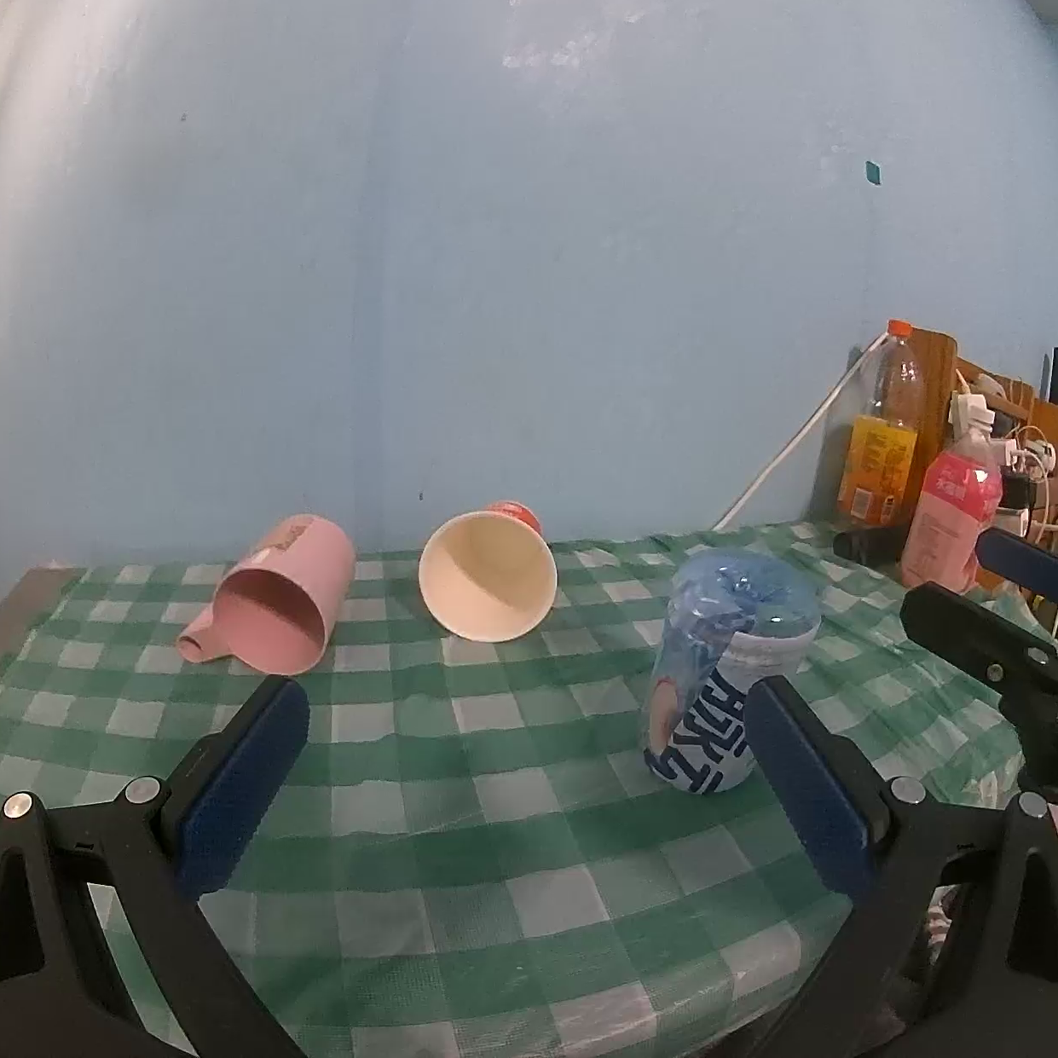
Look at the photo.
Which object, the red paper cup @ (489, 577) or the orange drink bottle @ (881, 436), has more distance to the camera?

the orange drink bottle

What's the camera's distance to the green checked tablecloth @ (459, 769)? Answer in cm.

23.7cm

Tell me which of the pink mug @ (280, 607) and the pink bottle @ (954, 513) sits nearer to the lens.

the pink mug

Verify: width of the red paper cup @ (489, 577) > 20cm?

no

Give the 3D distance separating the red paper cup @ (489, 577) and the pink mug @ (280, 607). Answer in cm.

15.1cm

